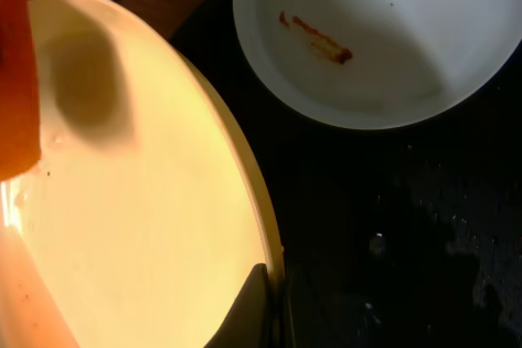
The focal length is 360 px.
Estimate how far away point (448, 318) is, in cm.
21.1
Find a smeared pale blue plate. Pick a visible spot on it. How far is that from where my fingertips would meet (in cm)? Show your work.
Where the fingertips would meet: at (271, 294), depth: about 9.5 cm
Smeared pale blue plate: at (386, 42), depth: about 23.4 cm
Forward = object depth - fingertip depth = 23.4 - 9.5 = 13.9 cm
Right of the fingertips: about 7.5 cm
Down from the fingertips: about -11.4 cm
Total distance = sqrt(forward^2 + right^2 + down^2) = sqrt(13.9^2 + 7.5^2 + (-11.4)^2) = 19.5 cm
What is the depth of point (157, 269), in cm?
13.5
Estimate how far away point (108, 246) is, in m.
0.15
